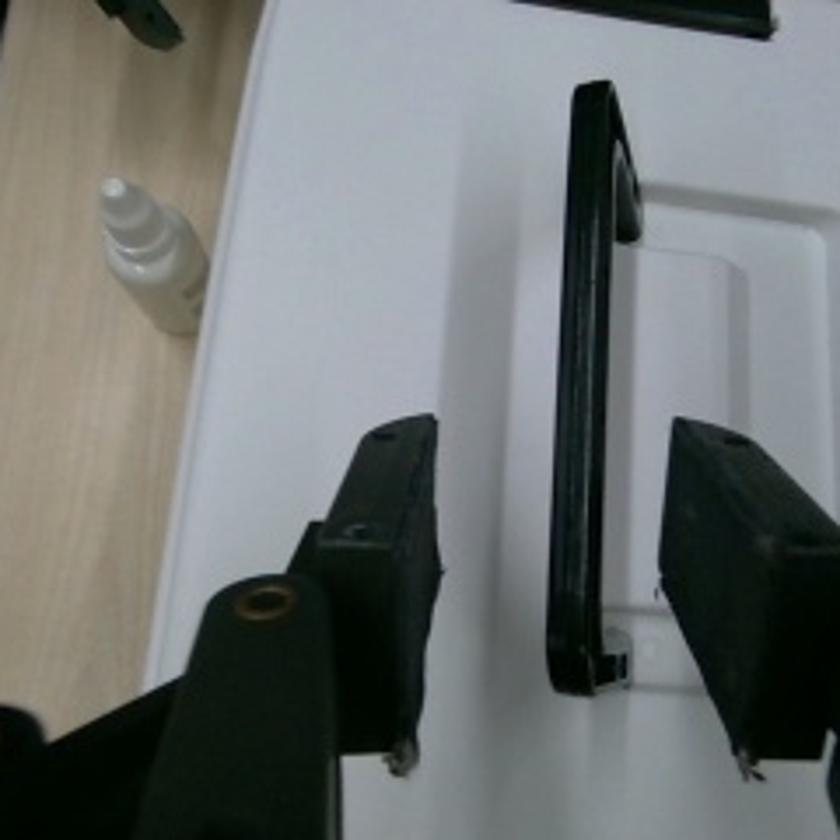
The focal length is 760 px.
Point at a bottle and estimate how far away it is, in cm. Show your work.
Position in the image: (152, 250)
Opposite edges: (119, 280), (187, 225)
Size in the image = √((187 - 119)² + (280 - 225)²) = 87 px
True size ≈ 2.9 cm
Distance = focal length · true size / size in the image = 760 · 2.9 / 87 = 25.3 cm
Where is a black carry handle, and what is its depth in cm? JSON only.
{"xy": [586, 656], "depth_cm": 12.3}
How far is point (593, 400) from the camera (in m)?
0.133
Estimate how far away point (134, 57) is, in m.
0.325
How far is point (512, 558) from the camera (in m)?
0.151
